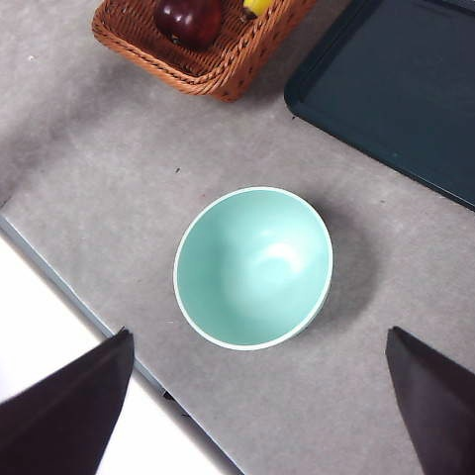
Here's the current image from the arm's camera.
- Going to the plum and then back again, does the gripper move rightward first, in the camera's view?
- no
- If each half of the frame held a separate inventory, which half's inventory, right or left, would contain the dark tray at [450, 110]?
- right
